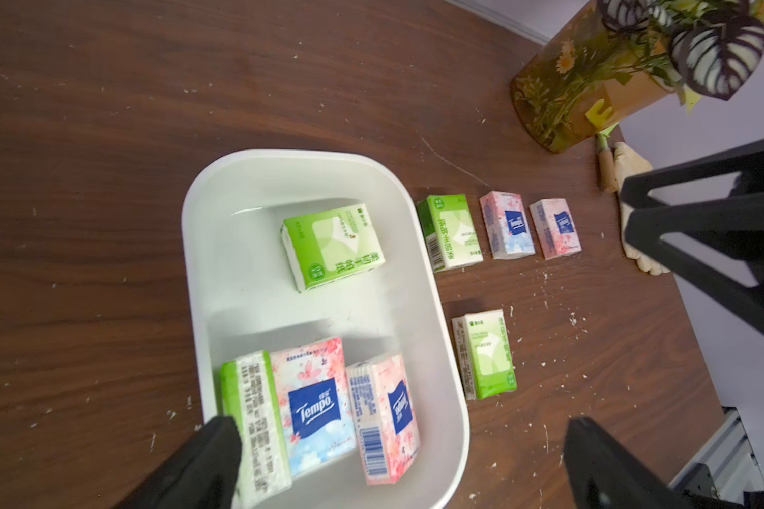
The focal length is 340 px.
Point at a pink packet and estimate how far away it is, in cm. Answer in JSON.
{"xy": [387, 431], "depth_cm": 23.7}
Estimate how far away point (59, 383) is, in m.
0.196
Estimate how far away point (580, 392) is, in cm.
42.8
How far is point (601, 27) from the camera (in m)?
0.417
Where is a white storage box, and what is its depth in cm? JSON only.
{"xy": [380, 308], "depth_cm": 31.2}
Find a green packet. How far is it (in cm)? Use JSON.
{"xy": [482, 347], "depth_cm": 33.2}
